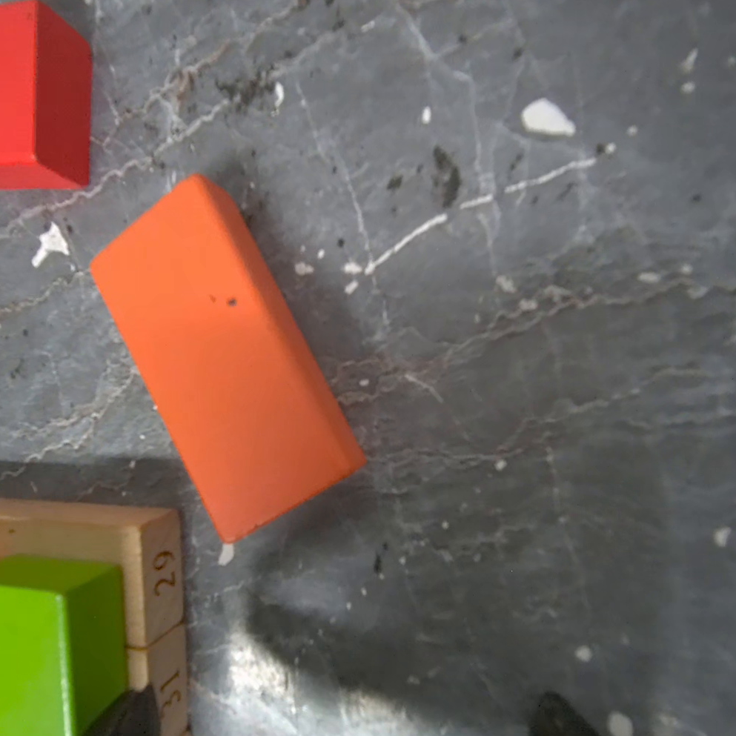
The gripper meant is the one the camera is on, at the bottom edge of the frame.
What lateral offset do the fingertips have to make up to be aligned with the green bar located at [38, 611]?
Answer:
left by 5.5 cm
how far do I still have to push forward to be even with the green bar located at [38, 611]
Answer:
0.9 cm
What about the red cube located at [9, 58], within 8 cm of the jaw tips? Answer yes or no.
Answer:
no
